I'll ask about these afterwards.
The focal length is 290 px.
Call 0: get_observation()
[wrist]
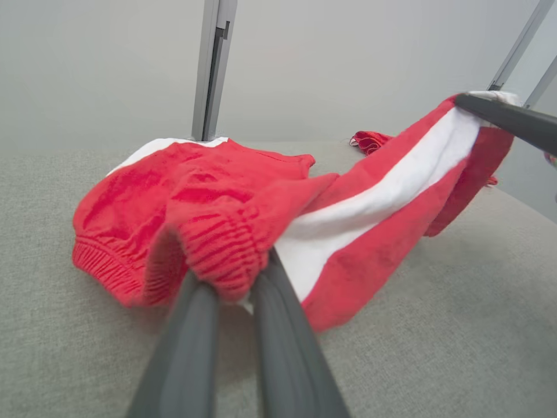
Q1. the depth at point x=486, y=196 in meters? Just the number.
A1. 0.481

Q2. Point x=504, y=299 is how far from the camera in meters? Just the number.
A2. 0.288

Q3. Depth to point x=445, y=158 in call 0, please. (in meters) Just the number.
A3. 0.220

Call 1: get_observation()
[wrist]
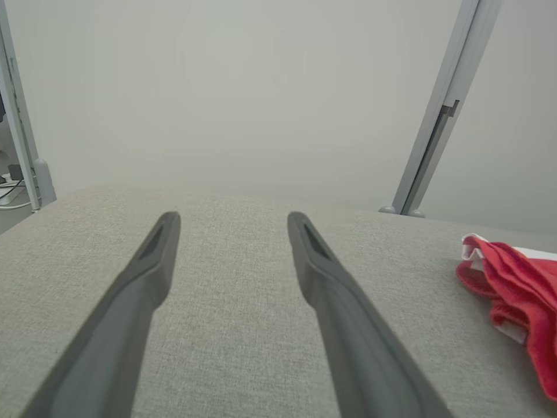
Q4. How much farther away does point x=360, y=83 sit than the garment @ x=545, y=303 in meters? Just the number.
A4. 0.407

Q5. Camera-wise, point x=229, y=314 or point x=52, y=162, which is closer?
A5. point x=229, y=314

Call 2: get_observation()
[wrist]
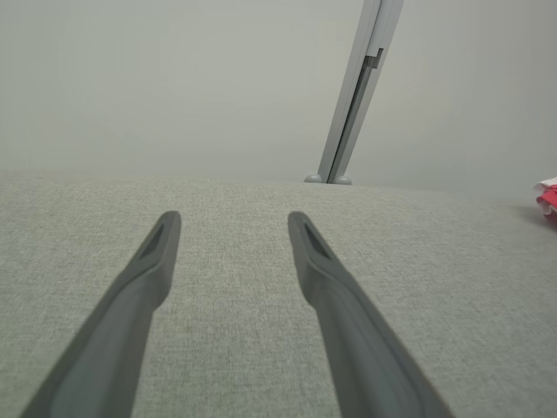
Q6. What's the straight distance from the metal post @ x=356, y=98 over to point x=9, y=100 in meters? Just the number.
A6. 0.675

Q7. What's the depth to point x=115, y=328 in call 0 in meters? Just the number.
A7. 0.161

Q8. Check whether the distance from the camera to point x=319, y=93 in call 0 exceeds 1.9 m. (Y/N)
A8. N

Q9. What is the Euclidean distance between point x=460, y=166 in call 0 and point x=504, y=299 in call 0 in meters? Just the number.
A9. 0.152

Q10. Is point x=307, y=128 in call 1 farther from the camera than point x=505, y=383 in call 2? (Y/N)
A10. Y

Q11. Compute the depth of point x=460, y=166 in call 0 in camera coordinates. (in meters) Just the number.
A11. 0.223

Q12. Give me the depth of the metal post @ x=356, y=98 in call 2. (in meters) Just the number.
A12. 0.600

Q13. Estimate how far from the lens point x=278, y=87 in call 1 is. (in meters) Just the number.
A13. 0.631

